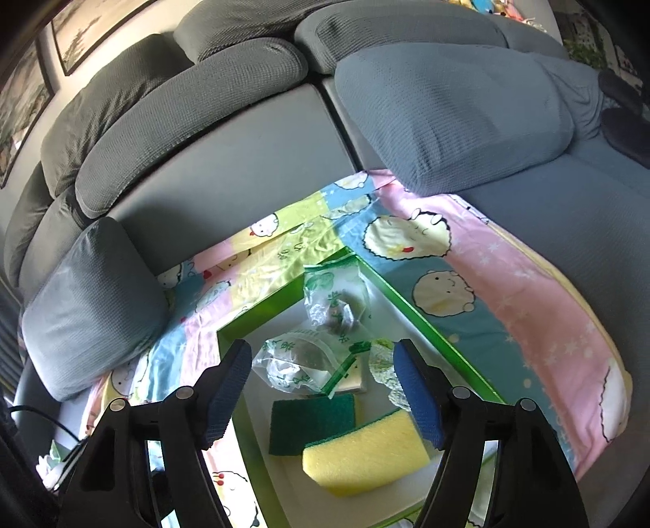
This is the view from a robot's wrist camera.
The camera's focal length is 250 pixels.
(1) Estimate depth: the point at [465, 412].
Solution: 2.4in.
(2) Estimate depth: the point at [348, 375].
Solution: 9.0in.
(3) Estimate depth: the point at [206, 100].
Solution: 16.1in.
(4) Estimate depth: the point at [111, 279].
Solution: 16.4in.
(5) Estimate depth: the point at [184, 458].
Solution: 1.8in.
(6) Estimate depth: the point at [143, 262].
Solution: 20.6in.
